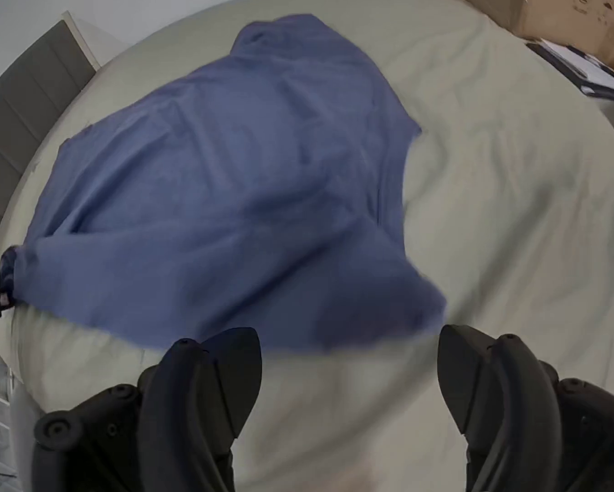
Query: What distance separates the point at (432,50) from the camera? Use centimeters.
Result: 24.6 centimeters
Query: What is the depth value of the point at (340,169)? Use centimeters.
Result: 19.4 centimeters
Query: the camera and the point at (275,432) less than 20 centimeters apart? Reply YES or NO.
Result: YES
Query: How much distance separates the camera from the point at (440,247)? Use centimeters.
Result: 15.5 centimeters
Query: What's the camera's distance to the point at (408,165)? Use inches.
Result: 7.3 inches
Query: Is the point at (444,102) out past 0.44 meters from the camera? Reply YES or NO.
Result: NO
